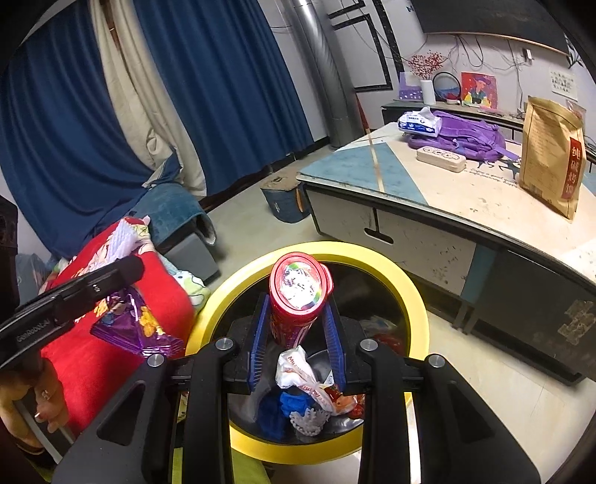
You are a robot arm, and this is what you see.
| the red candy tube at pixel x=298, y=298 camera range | 10.3cm |
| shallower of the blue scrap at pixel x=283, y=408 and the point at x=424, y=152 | The blue scrap at pixel x=283, y=408 |
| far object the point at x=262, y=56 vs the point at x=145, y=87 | The point at x=262, y=56 |
